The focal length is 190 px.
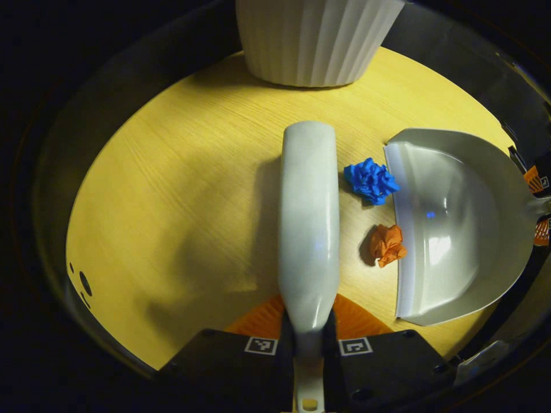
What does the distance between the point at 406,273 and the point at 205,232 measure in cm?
19.5

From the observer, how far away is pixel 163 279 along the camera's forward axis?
0.155 metres

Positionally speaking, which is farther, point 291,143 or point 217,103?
point 217,103

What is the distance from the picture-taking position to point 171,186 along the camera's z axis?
169mm

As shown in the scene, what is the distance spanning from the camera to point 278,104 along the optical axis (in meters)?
0.174

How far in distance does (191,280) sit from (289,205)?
5.22 inches

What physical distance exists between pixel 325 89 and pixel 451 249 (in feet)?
0.850

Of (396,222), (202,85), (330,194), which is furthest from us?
(202,85)

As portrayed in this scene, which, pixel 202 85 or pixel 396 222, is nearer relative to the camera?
pixel 396 222

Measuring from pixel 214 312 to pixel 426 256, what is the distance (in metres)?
0.219

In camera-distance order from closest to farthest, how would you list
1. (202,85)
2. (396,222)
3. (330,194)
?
(330,194) → (396,222) → (202,85)

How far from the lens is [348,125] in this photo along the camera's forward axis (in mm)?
163

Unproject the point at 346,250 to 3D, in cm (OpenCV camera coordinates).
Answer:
(6.0, 4.3, 14.4)

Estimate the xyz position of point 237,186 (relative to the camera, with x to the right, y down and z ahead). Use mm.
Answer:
(-34, -20, 161)

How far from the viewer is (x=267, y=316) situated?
0.296 feet

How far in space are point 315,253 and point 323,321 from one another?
0.153 ft

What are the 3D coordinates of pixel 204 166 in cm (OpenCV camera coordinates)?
(-7.1, -4.4, 16.8)

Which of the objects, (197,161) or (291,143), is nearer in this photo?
(291,143)

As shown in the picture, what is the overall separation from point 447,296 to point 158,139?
1.342ft

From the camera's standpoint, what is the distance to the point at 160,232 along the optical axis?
6.39 inches

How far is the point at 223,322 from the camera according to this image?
0.465 feet

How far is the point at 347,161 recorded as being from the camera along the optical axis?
0.513 feet

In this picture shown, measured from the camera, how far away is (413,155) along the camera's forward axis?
0.148 m
